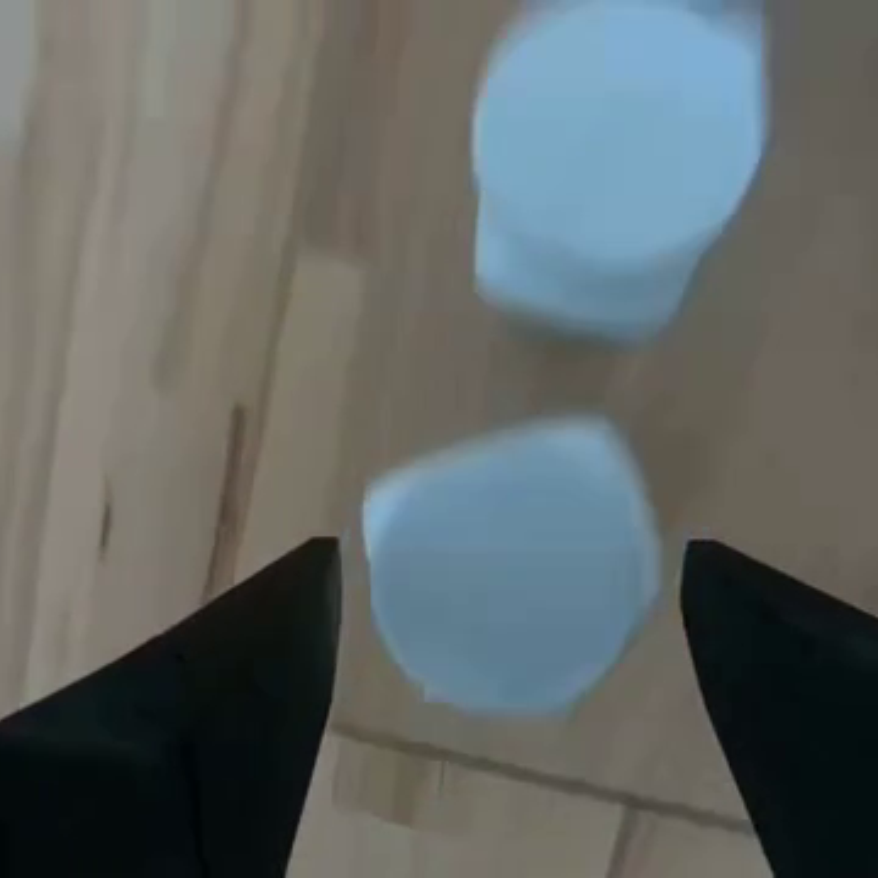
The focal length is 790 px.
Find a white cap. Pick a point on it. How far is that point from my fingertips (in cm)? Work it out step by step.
Where the fingertips would meet: at (527, 584), depth ≈ 11.0 cm
White cap: at (620, 135), depth ≈ 10.5 cm
Forward = object depth − fingertip depth = 10.5 − 11.0 = -0.5 cm
Right of the fingertips ≈ 1.2 cm
Down from the fingertips ≈ -6.1 cm
Straight-line distance = √(forward² + right² + down²) = √((-0.5)² + 1.2² + (-6.1)²) = 6.2 cm
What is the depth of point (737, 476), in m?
0.189
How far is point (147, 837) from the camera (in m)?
0.051
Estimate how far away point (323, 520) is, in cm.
24.8
